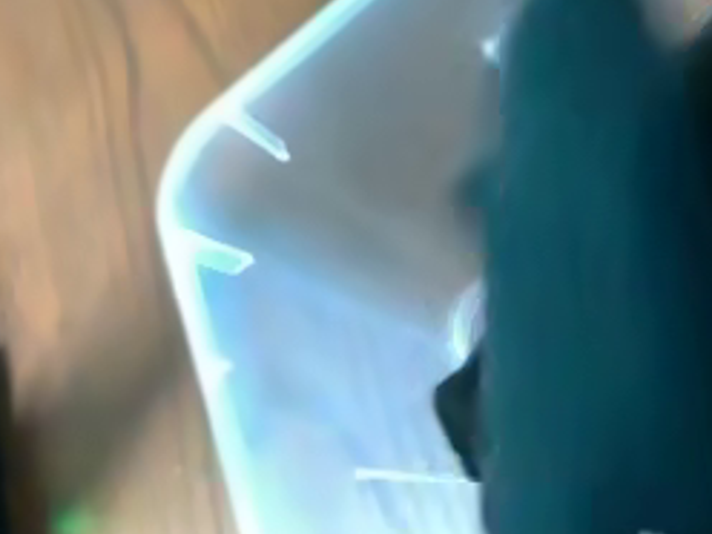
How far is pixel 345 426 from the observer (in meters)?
0.256

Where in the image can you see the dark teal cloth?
(658, 322)

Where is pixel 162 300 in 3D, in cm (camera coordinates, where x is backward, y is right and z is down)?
(-45.0, -9.5, 1.6)

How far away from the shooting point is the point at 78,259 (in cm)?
50.1

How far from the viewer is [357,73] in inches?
9.61

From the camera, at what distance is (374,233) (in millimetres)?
286

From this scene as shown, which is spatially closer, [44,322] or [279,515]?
[279,515]

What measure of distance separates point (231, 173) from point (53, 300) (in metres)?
0.285

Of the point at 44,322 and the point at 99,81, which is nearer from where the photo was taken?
the point at 44,322

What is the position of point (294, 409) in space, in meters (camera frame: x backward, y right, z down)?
(-0.239, -0.016, 0.036)

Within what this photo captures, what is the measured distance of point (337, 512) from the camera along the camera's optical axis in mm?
231

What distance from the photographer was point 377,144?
262 mm

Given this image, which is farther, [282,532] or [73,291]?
[73,291]

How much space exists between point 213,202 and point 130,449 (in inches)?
8.31

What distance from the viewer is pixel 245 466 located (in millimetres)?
210

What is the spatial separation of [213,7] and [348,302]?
0.908 ft

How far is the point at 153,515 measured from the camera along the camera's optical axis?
406 millimetres

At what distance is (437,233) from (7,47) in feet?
1.498
